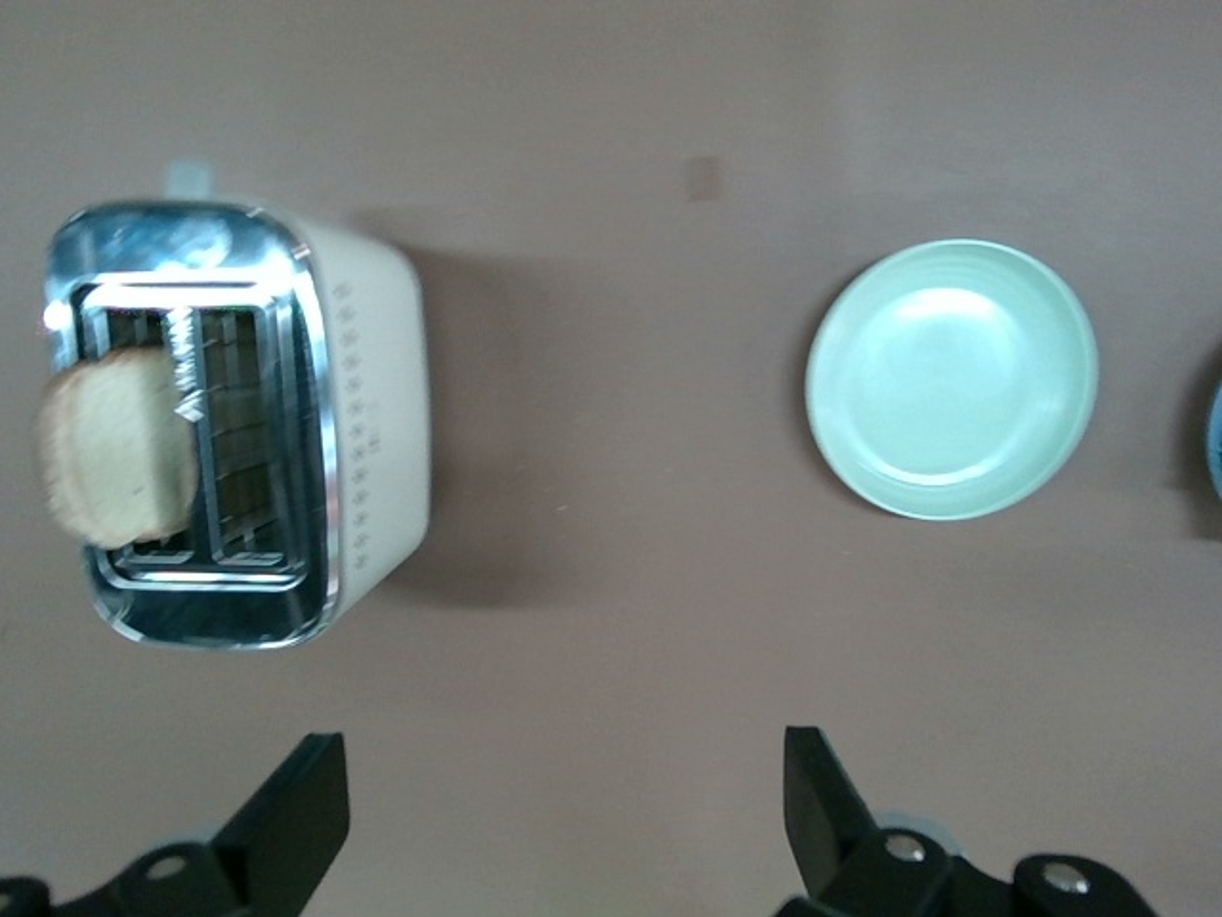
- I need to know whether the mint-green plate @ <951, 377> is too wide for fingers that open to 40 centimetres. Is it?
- No.
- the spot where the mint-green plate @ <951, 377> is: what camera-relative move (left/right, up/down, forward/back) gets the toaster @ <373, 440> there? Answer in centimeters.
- Right 39.3 centimetres, then up 5.0 centimetres, then forward 9.3 centimetres.
